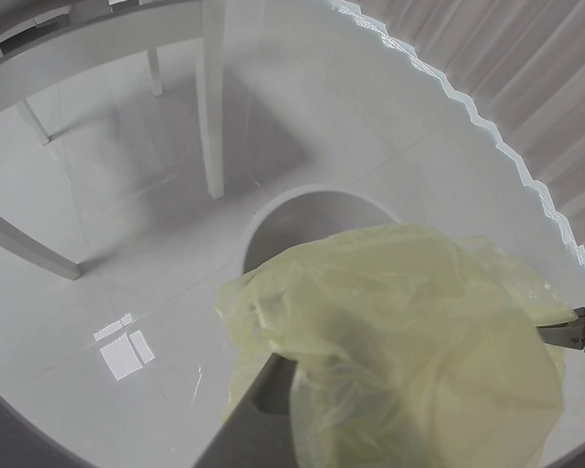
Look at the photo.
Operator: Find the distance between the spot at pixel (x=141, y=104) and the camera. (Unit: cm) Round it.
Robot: around 55 cm
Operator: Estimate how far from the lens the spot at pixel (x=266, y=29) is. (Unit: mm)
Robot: around 798 mm
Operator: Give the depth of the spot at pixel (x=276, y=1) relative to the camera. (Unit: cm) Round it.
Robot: around 93 cm
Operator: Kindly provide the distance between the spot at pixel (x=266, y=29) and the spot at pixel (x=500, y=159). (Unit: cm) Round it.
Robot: around 118 cm
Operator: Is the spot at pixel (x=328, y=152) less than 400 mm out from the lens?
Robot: no
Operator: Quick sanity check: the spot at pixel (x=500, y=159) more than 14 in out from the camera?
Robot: yes
